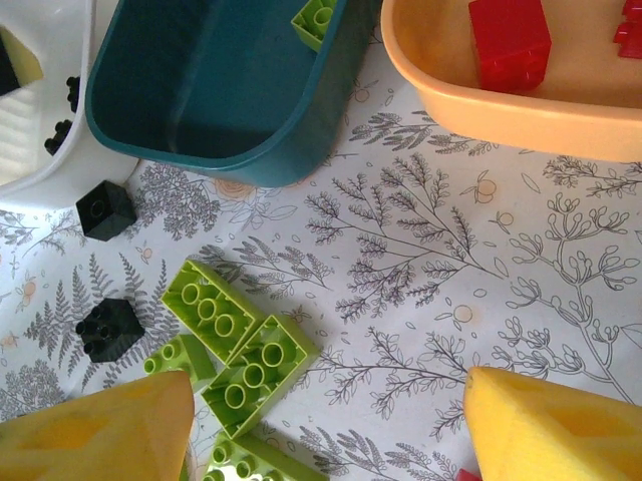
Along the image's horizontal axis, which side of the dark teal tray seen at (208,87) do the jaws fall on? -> right
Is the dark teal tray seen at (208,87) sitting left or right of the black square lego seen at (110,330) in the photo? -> right
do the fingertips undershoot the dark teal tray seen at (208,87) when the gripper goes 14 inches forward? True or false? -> false
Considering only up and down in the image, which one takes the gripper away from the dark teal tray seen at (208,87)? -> down
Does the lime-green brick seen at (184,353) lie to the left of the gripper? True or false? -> true
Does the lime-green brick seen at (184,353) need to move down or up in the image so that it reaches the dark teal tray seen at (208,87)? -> up
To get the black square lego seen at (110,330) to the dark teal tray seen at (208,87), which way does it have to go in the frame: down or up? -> up
